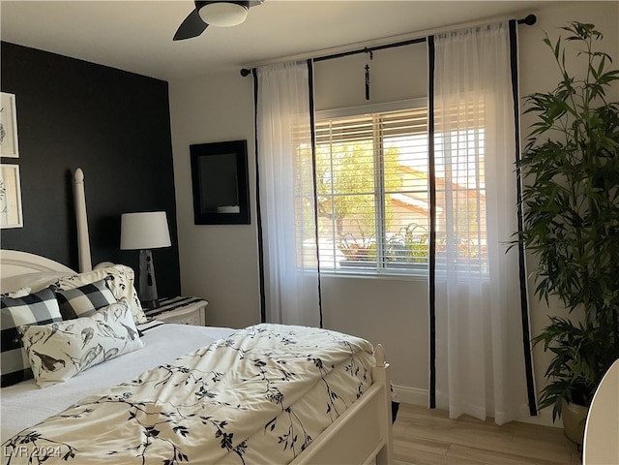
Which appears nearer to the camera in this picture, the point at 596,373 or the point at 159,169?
the point at 596,373

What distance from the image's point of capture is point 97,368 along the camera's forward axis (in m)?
2.34

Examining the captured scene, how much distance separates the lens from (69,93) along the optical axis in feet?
11.6

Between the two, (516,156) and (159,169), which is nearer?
(516,156)

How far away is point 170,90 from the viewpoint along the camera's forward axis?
437cm

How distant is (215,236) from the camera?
14.0 feet

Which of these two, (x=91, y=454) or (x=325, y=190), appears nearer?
(x=91, y=454)

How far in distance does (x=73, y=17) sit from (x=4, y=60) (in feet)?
2.24

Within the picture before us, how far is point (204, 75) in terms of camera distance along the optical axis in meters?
4.19

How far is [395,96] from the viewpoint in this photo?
3.50 meters

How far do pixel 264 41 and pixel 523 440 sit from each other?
298 centimetres

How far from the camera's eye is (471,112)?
3.19 meters

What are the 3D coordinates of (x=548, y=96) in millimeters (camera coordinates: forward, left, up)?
(2662, -1260, 715)

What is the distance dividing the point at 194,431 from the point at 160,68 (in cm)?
315

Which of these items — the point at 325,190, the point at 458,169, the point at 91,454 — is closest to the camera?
the point at 91,454

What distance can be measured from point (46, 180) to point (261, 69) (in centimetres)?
172

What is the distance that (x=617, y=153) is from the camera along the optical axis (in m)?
2.58

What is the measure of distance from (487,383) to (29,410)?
2.62 metres

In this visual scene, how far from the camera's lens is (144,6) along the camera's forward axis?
8.75 feet

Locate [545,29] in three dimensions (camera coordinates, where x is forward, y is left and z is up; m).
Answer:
(3.02, -1.41, 1.21)

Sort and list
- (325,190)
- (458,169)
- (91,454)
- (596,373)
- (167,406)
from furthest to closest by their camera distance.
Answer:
(325,190)
(458,169)
(596,373)
(167,406)
(91,454)

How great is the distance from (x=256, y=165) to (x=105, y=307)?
1.75m

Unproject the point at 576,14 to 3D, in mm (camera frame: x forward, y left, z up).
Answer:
(2949, -1559, 1271)
